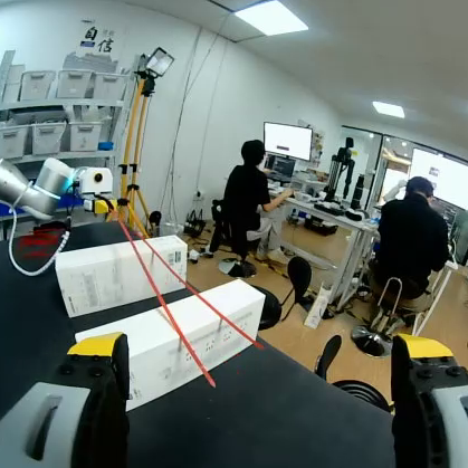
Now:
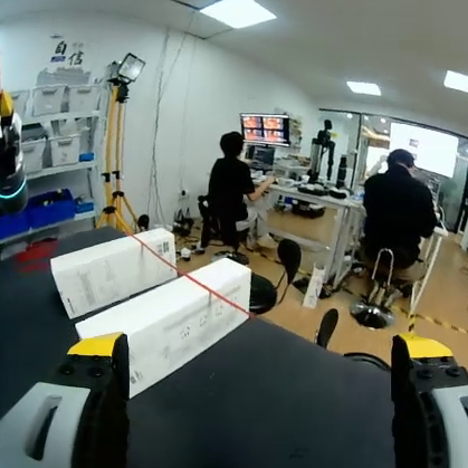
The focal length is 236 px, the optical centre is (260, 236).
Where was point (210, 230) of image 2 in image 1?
[221, 236]
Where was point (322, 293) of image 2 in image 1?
[325, 313]
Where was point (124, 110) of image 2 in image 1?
[148, 103]
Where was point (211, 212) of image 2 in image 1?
[224, 218]
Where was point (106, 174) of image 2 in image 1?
[123, 166]
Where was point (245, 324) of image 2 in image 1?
[249, 348]
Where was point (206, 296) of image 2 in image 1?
[216, 322]
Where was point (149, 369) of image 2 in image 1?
[148, 387]
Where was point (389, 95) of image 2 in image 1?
[412, 119]
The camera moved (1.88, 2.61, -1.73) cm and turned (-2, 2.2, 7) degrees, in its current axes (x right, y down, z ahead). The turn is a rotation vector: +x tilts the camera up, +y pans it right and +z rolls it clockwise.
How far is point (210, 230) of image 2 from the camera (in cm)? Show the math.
Same point in image 1: (221, 236)
Lens distortion: small
With the camera's turn undone = (221, 236) rotated by (2, -2.2, -7) degrees = (211, 233)
Shift in y = 233 - 230 = 3 px, too small to triangulate
Estimated depth ≈ 205.6 cm
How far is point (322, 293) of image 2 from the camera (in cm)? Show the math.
Same point in image 1: (325, 313)
Lens distortion: too large to triangulate
Estimated depth ≈ 183.7 cm
